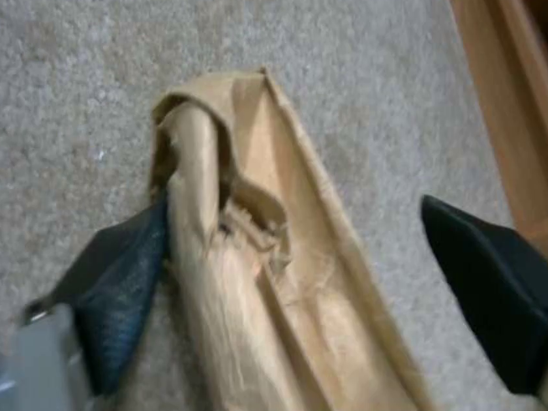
**Looking at this photo, what's the depth of point (117, 164)? Give it in cm. Use a full sentence.**
The range from the camera to point (117, 164) is 12.8 centimeters.

**Looking at this photo, what's the depth of point (51, 190)? Give it in cm. Use a full sentence.**
The range from the camera to point (51, 190) is 11.2 centimeters.

**Looking at this photo, what's the depth of point (509, 278)? Give it in cm. Use a full sentence.**
The range from the camera to point (509, 278) is 8.1 centimeters.

**Looking at this photo, what's the depth of point (135, 57)? Give it in cm. Use a full sentence.**
The range from the camera to point (135, 57) is 14.6 centimeters.

